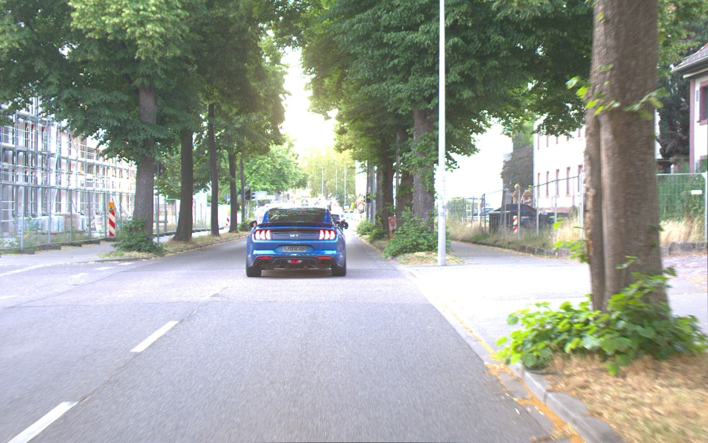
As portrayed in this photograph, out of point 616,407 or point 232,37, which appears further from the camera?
point 232,37

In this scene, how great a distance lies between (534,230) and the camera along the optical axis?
4220 centimetres

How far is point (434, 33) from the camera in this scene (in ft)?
106

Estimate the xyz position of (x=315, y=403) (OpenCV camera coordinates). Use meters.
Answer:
(-0.26, 1.34, 9.14)

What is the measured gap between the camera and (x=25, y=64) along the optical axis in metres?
37.8

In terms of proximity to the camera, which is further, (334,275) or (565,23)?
(565,23)

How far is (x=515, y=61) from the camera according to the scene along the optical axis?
33.0 metres

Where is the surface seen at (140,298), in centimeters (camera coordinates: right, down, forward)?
(-314, 120, 1881)

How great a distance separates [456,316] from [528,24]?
18.1 m

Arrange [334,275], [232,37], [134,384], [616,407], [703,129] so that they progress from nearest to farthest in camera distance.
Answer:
[616,407] → [134,384] → [334,275] → [232,37] → [703,129]

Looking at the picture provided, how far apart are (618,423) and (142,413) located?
3.23 m

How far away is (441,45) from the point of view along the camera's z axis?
32721 millimetres

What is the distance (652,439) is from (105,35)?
27018mm

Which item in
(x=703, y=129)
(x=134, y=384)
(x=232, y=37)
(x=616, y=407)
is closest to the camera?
(x=616, y=407)

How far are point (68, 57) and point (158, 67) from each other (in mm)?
2829

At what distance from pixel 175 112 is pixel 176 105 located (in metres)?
0.58

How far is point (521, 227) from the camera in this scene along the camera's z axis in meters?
49.9

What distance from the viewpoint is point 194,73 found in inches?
1643

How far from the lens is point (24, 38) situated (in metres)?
35.0

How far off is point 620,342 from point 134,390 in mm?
3736

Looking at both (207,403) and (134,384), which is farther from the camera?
(134,384)

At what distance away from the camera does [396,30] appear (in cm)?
3371

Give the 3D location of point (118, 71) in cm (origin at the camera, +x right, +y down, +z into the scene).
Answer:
(-730, -452, 3946)
